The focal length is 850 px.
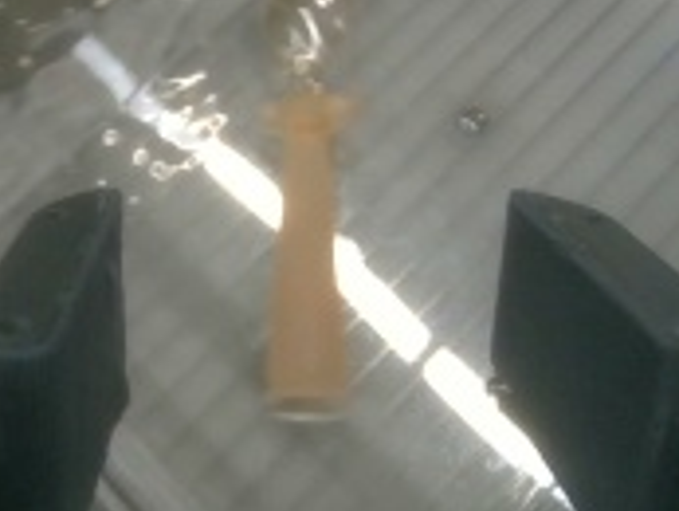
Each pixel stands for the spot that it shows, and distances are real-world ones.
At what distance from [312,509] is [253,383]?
0.033m

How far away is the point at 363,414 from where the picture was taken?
0.696ft

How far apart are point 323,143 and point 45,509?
15.6 centimetres

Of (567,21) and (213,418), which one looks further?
(567,21)

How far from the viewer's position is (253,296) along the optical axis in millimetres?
220

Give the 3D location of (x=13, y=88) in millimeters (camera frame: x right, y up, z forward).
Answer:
(-79, 40, 197)

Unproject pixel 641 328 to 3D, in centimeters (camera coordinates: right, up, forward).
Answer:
(2.5, -0.6, 7.7)

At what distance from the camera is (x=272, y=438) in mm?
209

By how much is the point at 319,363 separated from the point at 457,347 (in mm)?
36

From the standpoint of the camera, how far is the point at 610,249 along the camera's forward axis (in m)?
0.090

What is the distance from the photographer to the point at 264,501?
20.5 cm

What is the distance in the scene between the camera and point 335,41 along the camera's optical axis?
0.757 ft

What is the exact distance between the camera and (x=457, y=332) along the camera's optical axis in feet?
0.718

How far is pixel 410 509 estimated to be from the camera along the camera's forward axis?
206mm

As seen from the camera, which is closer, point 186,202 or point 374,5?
point 186,202

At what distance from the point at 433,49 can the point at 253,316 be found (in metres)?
0.092

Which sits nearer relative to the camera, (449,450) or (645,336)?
(645,336)

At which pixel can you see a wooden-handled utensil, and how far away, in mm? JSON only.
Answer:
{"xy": [308, 257], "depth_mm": 209}
